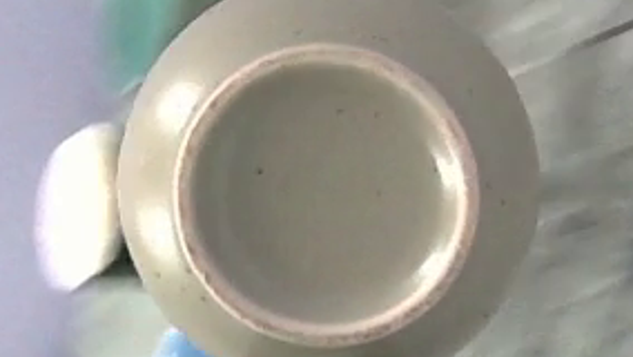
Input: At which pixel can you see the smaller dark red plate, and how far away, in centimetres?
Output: I can't find the smaller dark red plate in this picture.
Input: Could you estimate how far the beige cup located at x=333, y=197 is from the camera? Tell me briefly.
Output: 11.6cm.
